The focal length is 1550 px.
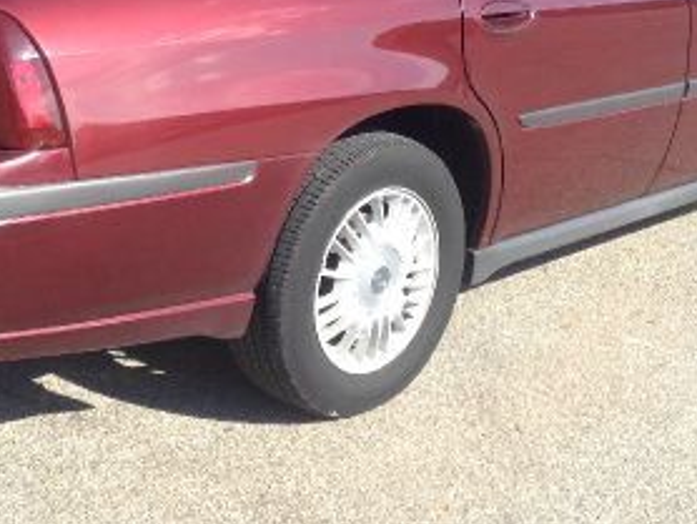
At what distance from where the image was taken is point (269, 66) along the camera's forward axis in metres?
3.37

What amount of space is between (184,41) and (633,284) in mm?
2227

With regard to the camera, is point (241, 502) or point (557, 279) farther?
point (557, 279)

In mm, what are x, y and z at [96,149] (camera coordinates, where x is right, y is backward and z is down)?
(-508, -3107, -227)

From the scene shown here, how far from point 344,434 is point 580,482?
0.58 metres

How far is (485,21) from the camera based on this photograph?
3.91 metres

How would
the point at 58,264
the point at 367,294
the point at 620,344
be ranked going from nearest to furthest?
the point at 58,264 < the point at 367,294 < the point at 620,344

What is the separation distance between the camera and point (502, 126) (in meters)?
4.03

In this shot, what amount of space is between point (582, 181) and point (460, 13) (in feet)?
2.67

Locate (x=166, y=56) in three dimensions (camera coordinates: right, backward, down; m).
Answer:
(-0.38, -3.19, -0.43)

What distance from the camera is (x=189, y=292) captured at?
3392mm

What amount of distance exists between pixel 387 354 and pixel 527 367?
53 cm

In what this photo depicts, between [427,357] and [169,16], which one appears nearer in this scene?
[169,16]

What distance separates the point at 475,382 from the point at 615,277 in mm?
1059

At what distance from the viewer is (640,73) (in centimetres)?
448

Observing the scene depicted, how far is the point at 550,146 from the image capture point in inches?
166

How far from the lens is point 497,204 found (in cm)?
415

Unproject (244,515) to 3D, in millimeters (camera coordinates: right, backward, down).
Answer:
(-225, -3390, 543)

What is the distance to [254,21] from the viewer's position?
3345 millimetres

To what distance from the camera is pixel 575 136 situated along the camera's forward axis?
430cm

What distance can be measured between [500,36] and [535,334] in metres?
0.98

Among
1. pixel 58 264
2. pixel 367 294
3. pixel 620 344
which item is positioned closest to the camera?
pixel 58 264

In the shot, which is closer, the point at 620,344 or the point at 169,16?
the point at 169,16
